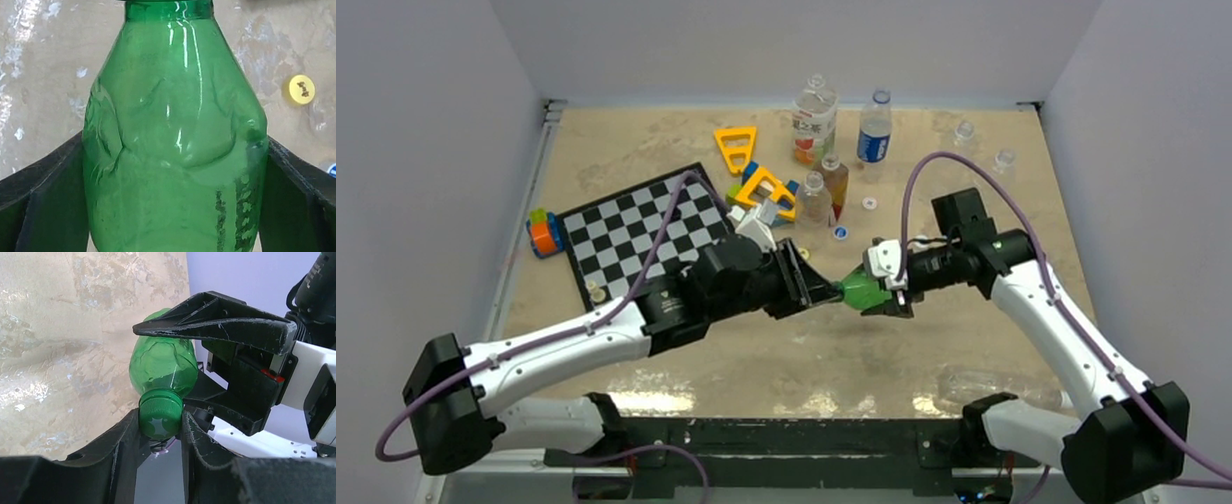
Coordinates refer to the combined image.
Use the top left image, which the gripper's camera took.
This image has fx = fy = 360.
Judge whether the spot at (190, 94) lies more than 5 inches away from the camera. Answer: no
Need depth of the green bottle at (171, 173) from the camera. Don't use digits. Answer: four inches
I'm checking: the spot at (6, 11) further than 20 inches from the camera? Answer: no
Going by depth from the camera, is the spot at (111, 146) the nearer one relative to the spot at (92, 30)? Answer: yes
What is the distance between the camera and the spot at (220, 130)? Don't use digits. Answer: four inches
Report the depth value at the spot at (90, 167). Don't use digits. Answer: four inches
